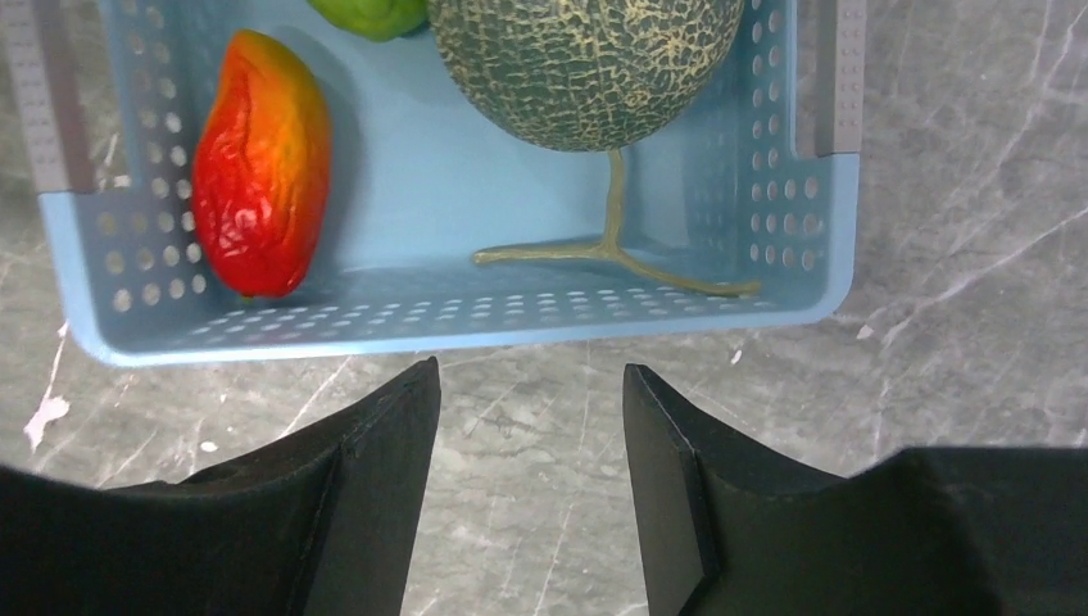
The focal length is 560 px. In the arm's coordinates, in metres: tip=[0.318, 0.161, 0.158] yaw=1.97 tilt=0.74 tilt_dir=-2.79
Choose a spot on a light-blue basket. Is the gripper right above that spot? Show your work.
Light-blue basket: at (742, 211)
Spot straight below the gripper: (533, 332)
Gap right in the image ≈ 0.107 m
Gap up in the image ≈ 0.048 m
Image right, in the arm's axes = (cos(yaw), sin(yaw)) = (cos(1.97), sin(1.97)) = (-0.389, 0.921)
Image up, in the arm's axes = (-sin(yaw), cos(yaw)) = (-0.921, -0.389)
Move = gap right × image right + gap up × image up = 0.107 × (-0.389, 0.921) + 0.048 × (-0.921, -0.389) = (-0.086, 0.080) m
Target = tip + move = (0.318, 0.161) + (-0.086, 0.080) = (0.232, 0.241) m
Length of the move = √((-0.086)² + 0.080²) = 0.117 m
Lined up (within 0.02 m)? 0.117 ≥ 0.02, so no
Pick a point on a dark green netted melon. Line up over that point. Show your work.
Dark green netted melon: at (579, 71)
Spot straight below the gripper: (533, 332)
Gap right in the image ≈ 0.016 m
Gap up in the image ≈ 0.089 m
Image right, in the arm's axes = (cos(yaw), sin(yaw)) = (cos(1.97), sin(1.97)) = (-0.389, 0.921)
Image up, in the arm's axes = (-sin(yaw), cos(yaw)) = (-0.921, -0.389)
Move = gap right × image right + gap up × image up = 0.016 × (-0.389, 0.921) + 0.089 × (-0.921, -0.389) = (-0.088, -0.020) m
Target = tip + move = (0.318, 0.161) + (-0.088, -0.020) = (0.230, 0.141) m
Length of the move = √((-0.088)² + (-0.020)²) = 0.090 m
Lined up before the move (within 0.02 m)? 0.090 ≥ 0.02, so no
